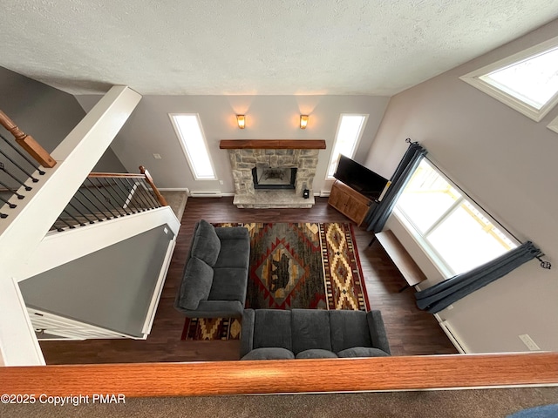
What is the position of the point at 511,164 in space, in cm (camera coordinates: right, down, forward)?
(220, -42, 199)

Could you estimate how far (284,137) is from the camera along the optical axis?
4023 mm

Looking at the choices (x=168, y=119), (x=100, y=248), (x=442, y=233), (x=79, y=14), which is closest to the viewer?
(x=79, y=14)

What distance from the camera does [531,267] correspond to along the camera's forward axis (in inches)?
76.7

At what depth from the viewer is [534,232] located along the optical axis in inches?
73.7

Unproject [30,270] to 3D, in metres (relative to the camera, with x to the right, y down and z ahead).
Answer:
(-1.77, 0.44, 1.50)

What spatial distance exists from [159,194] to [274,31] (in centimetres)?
297

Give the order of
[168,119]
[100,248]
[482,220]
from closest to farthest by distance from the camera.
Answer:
[100,248] → [482,220] → [168,119]

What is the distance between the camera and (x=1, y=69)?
7.90 ft

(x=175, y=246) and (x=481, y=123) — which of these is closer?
(x=481, y=123)

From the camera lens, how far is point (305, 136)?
4.00m

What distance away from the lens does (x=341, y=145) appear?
14.0 ft

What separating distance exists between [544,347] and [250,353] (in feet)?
9.12

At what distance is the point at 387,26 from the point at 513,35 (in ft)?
3.61

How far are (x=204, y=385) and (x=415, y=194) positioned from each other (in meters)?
3.86

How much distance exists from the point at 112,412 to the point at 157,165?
456 centimetres

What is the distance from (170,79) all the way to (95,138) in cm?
117

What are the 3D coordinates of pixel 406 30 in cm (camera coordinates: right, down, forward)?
(102, -143, 169)

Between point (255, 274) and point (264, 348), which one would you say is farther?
point (255, 274)

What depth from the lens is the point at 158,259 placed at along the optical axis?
3.39m

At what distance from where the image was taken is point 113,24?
5.49ft

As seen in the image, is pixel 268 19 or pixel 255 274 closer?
pixel 268 19

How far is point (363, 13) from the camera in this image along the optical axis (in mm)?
1504
